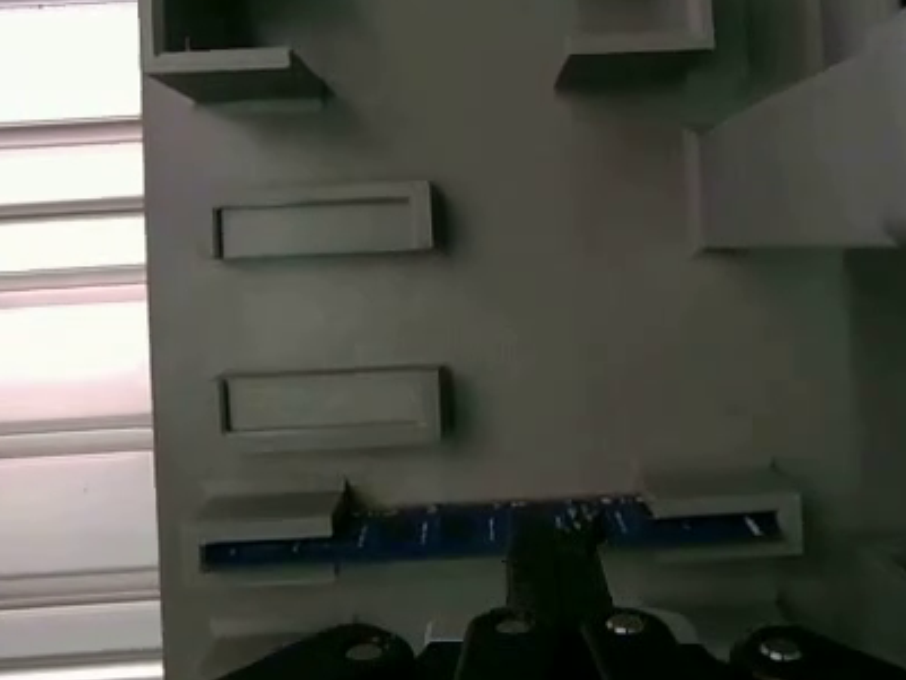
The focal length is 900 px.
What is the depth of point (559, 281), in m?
0.232
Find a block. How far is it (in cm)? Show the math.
Location: (335, 220)
Endpoints: (216, 226), (433, 215)
Span in pixels = sqrt((433 - 216)^2 + (226 - 215)^2) = 217 px
True span: about 5.4 cm
Depth = focal length * true span / span in pixels = 900 * 5.4 / 217 = 22.4 cm
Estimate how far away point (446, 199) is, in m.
0.232
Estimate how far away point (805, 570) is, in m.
0.231
